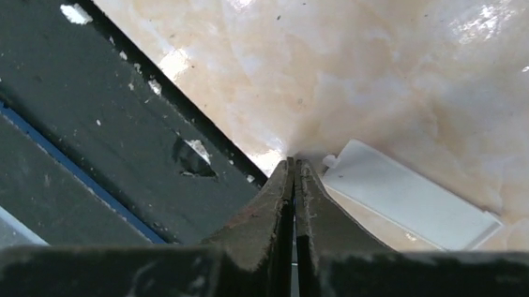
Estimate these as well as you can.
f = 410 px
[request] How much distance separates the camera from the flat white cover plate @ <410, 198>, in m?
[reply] 0.148
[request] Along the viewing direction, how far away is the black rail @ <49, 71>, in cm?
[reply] 15.0
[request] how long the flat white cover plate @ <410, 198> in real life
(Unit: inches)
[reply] 2.7
